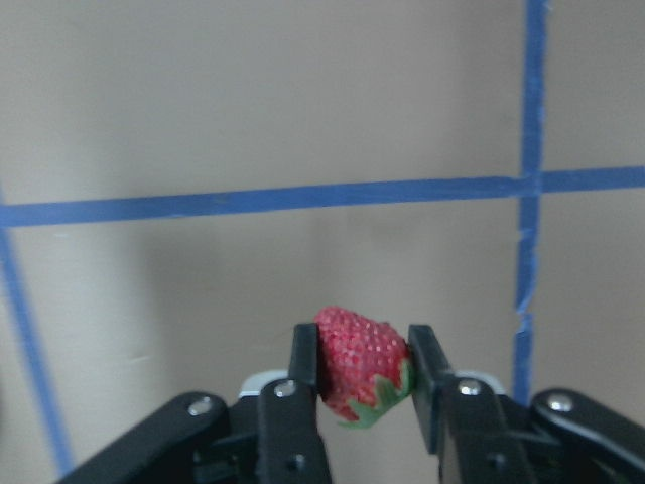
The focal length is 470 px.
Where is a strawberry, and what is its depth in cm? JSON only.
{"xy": [366, 375], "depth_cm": 14.1}
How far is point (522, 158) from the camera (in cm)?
20.8
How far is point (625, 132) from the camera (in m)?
0.207
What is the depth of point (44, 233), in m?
0.207
